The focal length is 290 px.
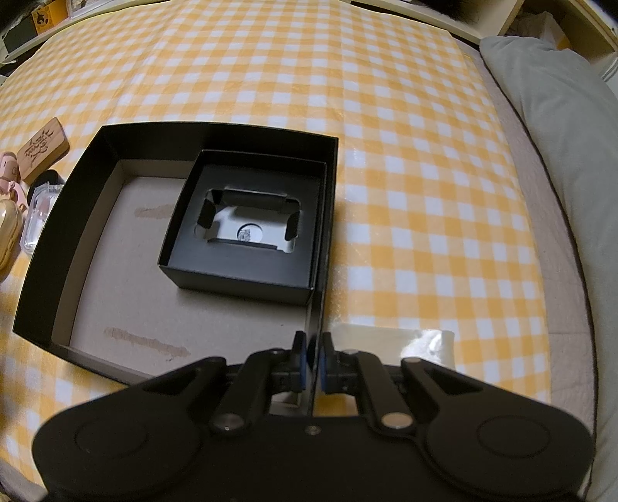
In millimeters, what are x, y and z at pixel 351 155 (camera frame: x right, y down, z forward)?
(37, -104, 250)

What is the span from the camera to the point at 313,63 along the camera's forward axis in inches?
11.37

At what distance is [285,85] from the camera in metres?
0.27

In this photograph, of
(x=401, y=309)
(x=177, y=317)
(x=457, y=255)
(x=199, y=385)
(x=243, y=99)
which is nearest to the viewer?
(x=199, y=385)

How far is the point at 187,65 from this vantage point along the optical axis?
0.27m

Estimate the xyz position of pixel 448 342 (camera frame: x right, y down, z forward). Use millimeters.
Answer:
(104, 58, 194)

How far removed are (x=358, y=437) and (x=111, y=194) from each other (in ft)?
0.85

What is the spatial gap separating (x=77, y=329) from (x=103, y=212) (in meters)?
0.10

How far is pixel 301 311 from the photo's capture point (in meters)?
0.19

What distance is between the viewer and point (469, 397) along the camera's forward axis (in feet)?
0.19

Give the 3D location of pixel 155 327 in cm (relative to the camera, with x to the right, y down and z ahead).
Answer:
(-11.3, 4.4, 17.8)

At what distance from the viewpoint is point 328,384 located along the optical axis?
0.289ft

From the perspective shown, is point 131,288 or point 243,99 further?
point 243,99

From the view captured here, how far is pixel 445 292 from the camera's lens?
8.62 inches

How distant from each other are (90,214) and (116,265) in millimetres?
50

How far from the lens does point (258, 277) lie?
17.2cm

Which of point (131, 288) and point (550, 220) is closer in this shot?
point (131, 288)

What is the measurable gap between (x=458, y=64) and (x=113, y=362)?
1.985 feet

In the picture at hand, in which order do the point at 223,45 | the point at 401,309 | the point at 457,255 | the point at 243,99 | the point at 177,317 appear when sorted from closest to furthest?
the point at 177,317 < the point at 401,309 < the point at 457,255 < the point at 243,99 < the point at 223,45

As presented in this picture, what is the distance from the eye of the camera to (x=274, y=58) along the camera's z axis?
0.29 m

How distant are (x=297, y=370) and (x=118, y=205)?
0.22 m

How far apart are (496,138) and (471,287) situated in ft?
0.78

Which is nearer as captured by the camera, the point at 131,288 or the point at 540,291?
the point at 131,288
